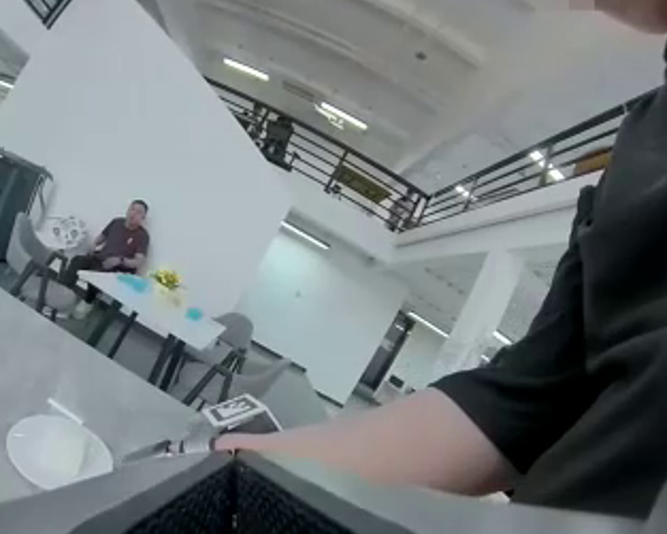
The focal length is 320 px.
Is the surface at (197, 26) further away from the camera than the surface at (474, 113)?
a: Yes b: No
a
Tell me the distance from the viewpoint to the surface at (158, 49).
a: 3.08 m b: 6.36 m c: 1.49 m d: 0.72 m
a
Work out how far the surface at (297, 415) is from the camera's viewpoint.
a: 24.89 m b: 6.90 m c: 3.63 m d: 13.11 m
c
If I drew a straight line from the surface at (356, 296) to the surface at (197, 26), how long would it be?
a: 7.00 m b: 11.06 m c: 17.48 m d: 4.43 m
a
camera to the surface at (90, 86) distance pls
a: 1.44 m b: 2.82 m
b
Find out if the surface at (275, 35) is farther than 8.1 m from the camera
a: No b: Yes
a
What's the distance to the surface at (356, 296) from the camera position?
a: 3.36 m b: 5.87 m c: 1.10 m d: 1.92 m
b
